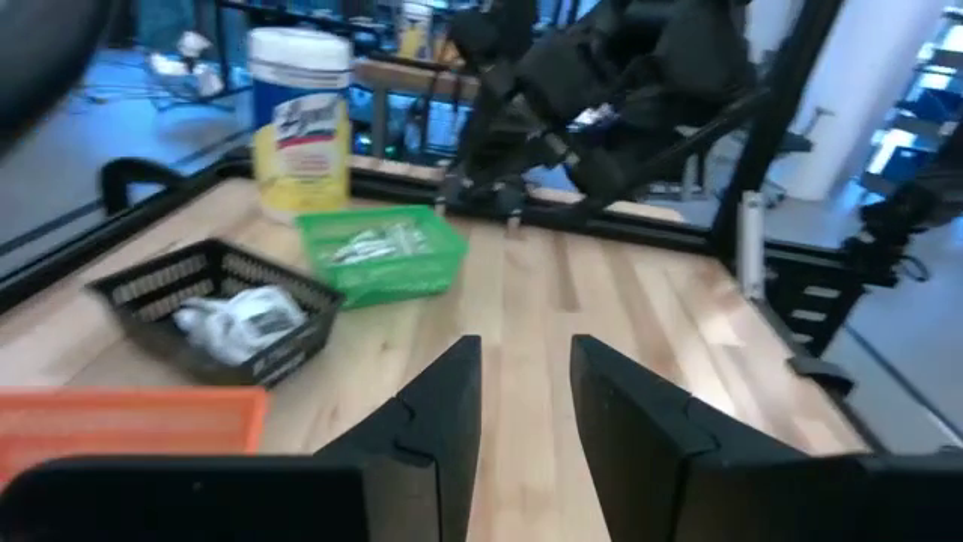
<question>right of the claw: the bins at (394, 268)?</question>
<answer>no</answer>
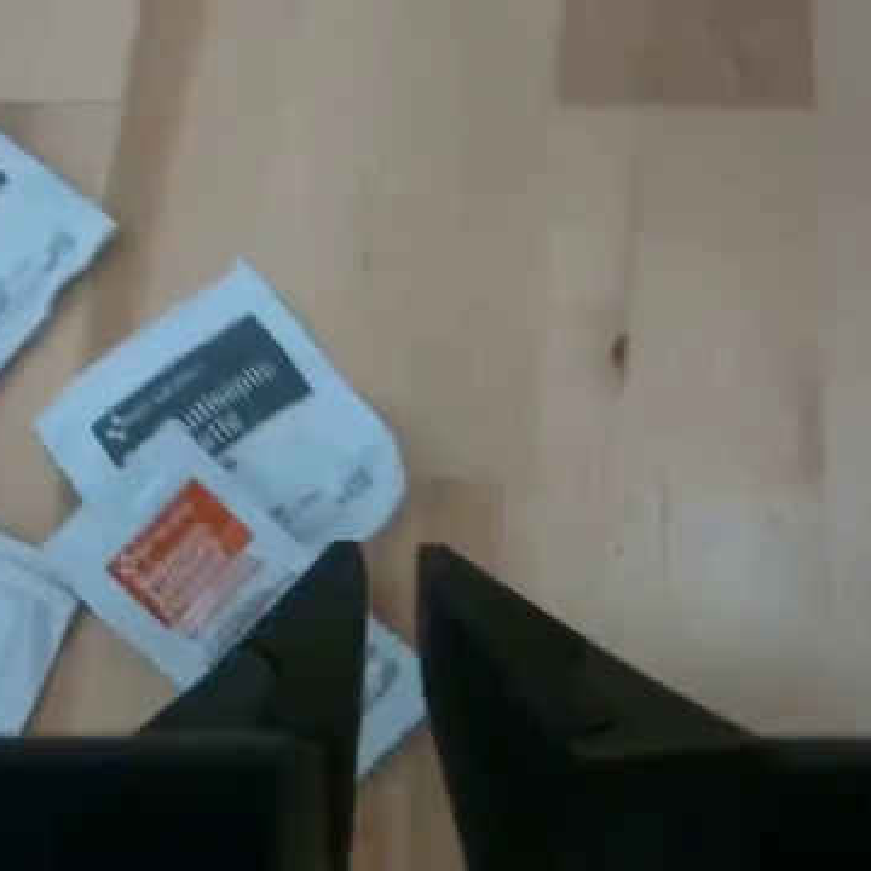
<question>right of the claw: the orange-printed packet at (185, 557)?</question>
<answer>no</answer>
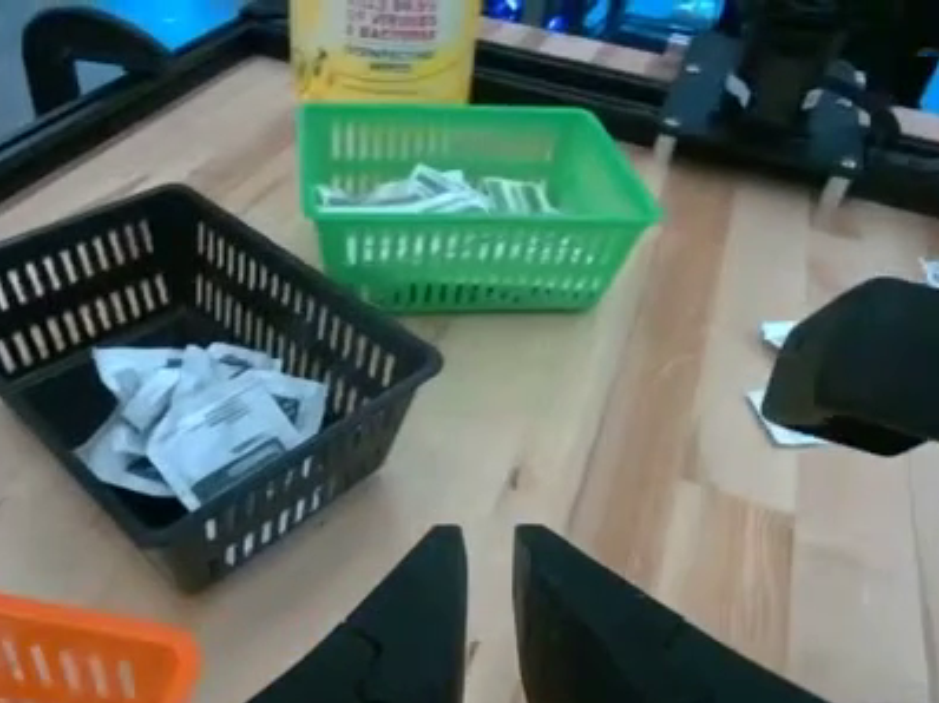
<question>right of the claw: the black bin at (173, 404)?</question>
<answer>no</answer>
